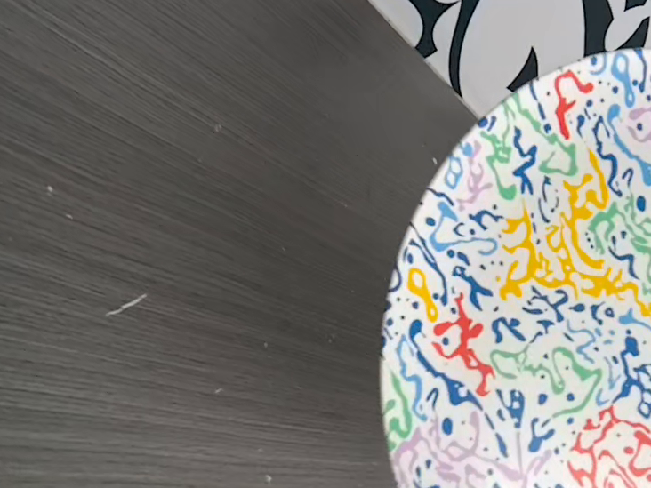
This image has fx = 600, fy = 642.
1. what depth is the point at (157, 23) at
370 mm
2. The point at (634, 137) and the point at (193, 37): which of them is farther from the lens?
the point at (193, 37)
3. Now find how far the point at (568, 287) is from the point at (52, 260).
221 mm
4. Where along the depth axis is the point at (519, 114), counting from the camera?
235 mm
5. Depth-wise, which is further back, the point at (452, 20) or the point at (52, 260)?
the point at (452, 20)
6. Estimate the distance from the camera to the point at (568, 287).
232 mm
